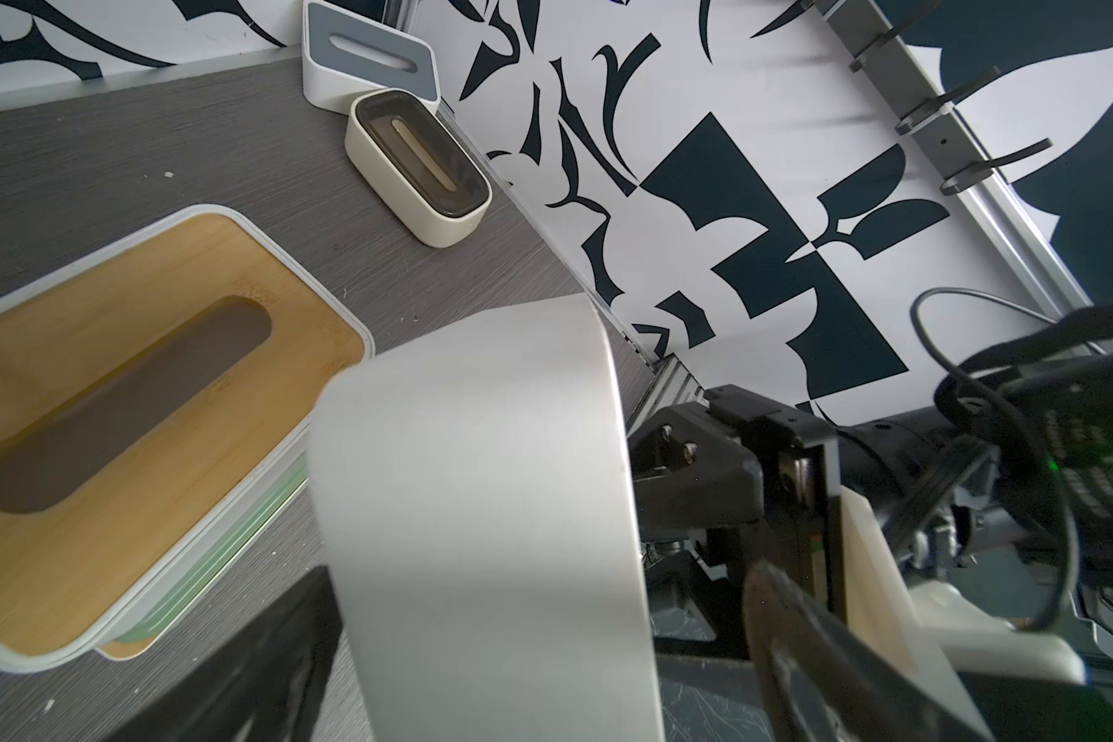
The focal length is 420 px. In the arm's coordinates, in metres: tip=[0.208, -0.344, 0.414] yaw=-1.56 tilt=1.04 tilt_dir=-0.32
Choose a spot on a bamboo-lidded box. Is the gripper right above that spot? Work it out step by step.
Bamboo-lidded box: at (124, 390)
Going straight down, the gripper lands at: (534, 591)
Offset right in the picture ~ -0.130 m
Offset up in the picture ~ 0.074 m
Picture right, in the arm's axes = (cos(yaw), sin(yaw)) = (cos(-1.56), sin(-1.56)) = (0.011, -1.000)
Picture up, in the arm's axes = (-sin(yaw), cos(yaw)) = (1.000, 0.011)
Move = offset right * picture right + offset up * picture up = -0.130 * (0.011, -1.000) + 0.074 * (1.000, 0.011) = (0.073, 0.131) m
New position = tip + move = (0.208, -0.344) + (0.073, 0.131) = (0.281, -0.213) m
Length of the move = sqrt(0.073**2 + 0.131**2) = 0.150 m
Lined up (within 0.02 m)? 0.150 >= 0.02, so no
